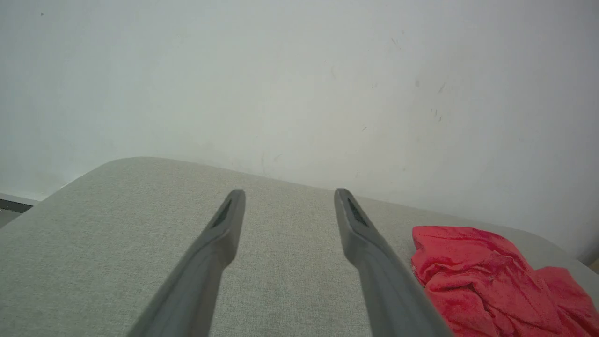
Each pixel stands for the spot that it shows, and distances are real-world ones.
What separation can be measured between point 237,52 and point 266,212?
36.5 centimetres

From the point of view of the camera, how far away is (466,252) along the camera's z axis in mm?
281

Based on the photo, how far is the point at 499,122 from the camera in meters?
0.592

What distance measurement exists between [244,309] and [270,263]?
0.193ft

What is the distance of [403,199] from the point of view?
68.7 centimetres

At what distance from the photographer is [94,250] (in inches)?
9.41

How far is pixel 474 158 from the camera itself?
0.635 metres

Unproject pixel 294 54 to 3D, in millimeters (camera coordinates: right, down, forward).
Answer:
(-8, -241, 514)

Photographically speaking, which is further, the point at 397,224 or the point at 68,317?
the point at 397,224

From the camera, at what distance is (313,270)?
0.271 meters

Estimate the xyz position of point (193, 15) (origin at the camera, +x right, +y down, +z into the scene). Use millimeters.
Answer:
(-220, -308, 476)

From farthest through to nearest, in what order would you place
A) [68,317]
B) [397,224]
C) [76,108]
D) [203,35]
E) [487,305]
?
[76,108], [203,35], [397,224], [487,305], [68,317]

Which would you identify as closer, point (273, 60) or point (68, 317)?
point (68, 317)

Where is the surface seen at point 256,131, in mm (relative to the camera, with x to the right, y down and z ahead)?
(-106, -79, 589)

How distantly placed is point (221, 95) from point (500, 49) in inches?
26.16

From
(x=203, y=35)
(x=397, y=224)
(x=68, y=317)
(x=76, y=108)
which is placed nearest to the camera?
(x=68, y=317)

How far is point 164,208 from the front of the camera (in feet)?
1.051

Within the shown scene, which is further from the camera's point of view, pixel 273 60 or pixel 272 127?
pixel 272 127

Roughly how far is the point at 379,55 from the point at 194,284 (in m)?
0.574

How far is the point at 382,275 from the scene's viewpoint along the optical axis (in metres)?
0.065

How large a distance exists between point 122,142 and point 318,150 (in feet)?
1.681

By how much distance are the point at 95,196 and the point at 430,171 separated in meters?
0.740

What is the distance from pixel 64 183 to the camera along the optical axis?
0.647 m
